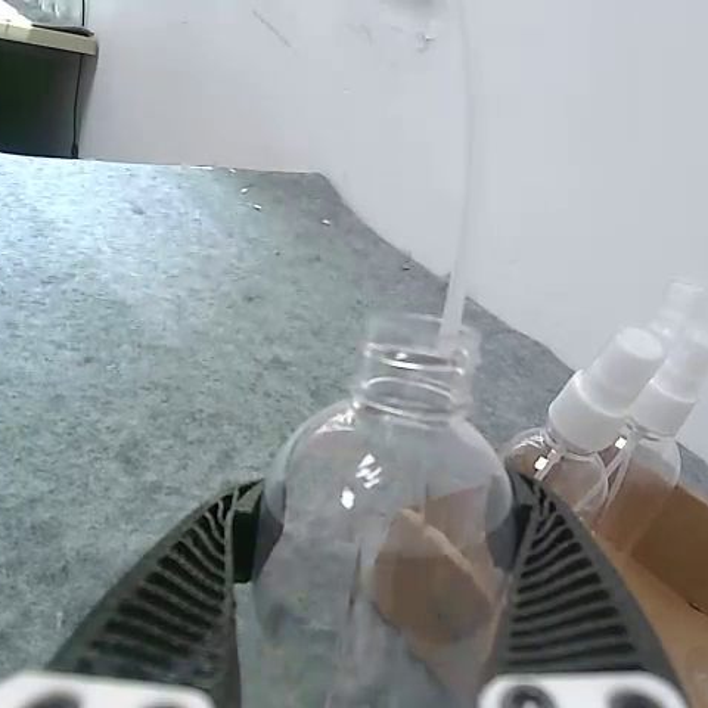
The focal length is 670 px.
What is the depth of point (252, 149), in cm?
81.9
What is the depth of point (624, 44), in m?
0.464
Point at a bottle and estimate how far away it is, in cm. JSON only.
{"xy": [387, 537], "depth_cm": 10.6}
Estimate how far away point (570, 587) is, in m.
0.092
